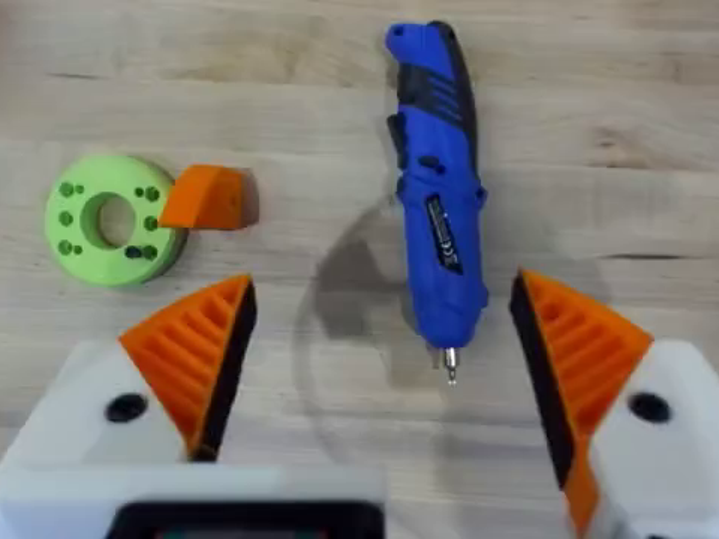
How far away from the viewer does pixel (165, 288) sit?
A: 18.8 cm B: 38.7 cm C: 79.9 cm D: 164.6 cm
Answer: B
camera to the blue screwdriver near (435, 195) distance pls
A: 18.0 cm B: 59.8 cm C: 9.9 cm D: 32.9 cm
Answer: D
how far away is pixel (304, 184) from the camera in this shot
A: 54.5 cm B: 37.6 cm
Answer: B
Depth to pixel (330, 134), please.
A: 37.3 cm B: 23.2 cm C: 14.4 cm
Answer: A
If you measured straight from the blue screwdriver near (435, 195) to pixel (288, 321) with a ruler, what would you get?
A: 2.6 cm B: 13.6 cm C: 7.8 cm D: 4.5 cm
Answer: B
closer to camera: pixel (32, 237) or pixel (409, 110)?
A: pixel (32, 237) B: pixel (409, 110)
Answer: B
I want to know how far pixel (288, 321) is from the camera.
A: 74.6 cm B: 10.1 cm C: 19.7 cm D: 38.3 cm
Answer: D
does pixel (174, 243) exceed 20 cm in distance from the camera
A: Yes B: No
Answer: A
